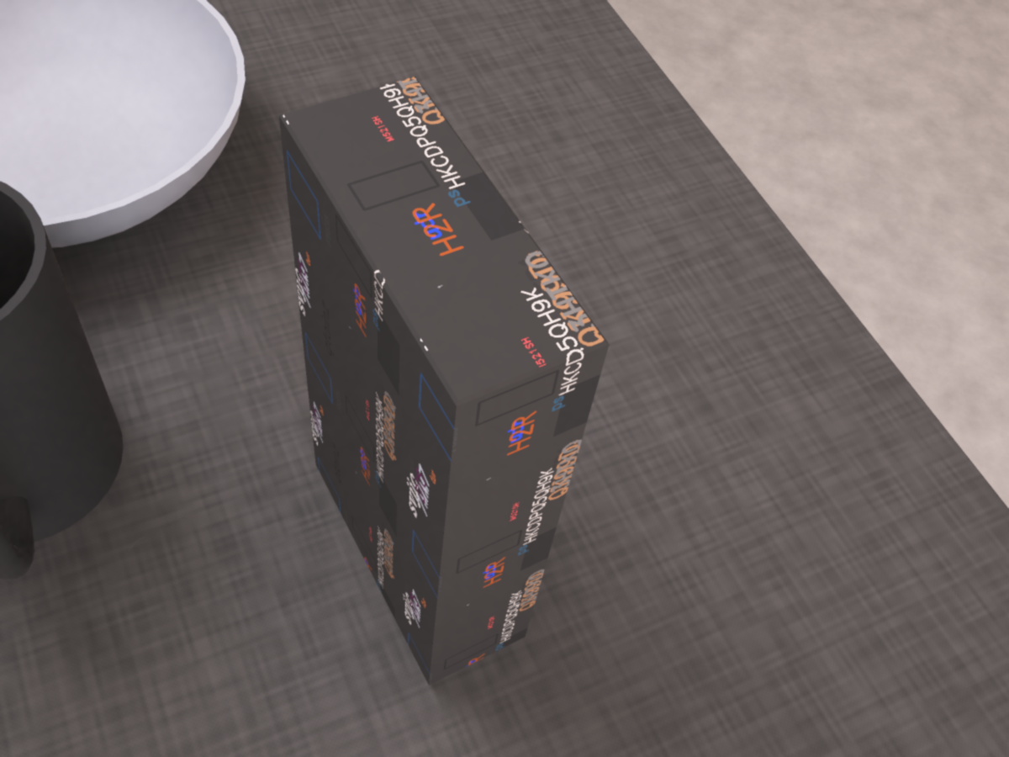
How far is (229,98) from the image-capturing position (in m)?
0.456

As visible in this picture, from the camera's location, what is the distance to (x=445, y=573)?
0.281 metres

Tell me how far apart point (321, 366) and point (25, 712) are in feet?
0.477

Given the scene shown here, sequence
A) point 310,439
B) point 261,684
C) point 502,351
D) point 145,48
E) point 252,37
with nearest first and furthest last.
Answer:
1. point 502,351
2. point 261,684
3. point 310,439
4. point 145,48
5. point 252,37

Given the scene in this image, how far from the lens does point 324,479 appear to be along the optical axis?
389mm

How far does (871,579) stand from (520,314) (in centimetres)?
22.4

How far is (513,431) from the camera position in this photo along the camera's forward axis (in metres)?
0.236

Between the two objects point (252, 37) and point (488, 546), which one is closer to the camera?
point (488, 546)

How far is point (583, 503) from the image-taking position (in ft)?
1.298

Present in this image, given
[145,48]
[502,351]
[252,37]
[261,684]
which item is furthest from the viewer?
[252,37]

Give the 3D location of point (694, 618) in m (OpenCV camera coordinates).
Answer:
(0.067, 0.084, 0.374)

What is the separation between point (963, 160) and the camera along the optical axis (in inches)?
64.23

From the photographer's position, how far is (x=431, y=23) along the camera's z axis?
547 mm

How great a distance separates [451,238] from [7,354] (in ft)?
0.463

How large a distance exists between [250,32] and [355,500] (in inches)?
11.40

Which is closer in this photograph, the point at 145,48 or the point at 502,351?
the point at 502,351

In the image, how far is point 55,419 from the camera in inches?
13.01

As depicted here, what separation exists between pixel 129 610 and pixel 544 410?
0.636 ft

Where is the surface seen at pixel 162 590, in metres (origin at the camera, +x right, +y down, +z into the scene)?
(-0.116, 0.072, 0.362)

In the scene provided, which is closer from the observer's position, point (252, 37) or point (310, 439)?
point (310, 439)

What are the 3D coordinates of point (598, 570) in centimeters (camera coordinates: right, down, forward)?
(3.3, 6.9, 38.1)

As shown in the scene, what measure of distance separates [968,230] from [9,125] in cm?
139.7

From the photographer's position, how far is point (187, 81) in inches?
18.95
